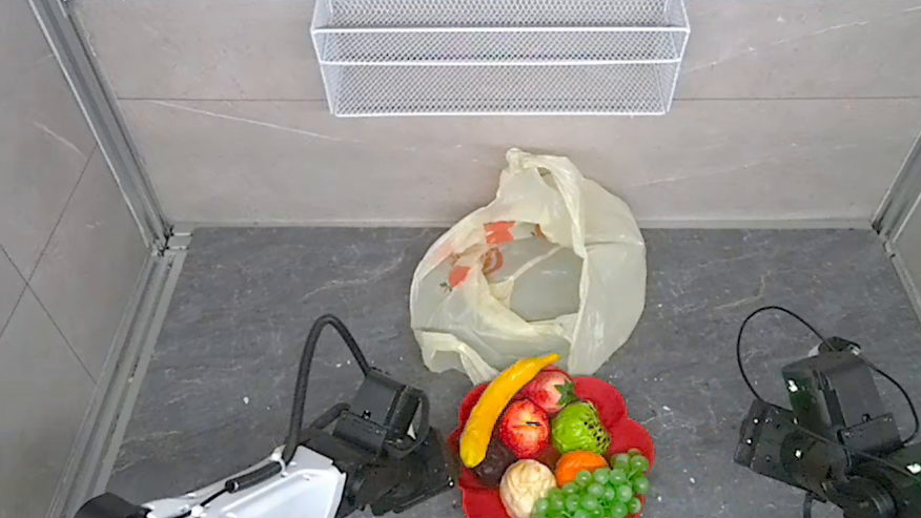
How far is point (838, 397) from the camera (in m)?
0.602
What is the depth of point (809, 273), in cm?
117.2
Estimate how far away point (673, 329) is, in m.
1.107
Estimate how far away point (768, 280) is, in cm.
116.9
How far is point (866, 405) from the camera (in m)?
0.605
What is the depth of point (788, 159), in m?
1.171
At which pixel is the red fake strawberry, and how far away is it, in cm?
(552, 389), 94.6 cm
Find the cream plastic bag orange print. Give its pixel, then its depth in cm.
(551, 267), 117.2 cm
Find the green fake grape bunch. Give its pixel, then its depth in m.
(585, 511), 0.829 m
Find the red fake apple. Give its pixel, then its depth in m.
(525, 430), 0.927 m
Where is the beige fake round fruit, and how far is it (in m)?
(520, 485), 0.875 m
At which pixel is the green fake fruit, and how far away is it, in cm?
(578, 427), 92.6 cm
